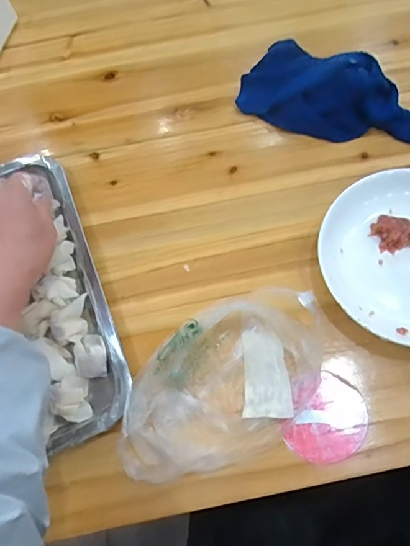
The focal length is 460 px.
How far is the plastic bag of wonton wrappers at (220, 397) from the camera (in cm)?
38.6
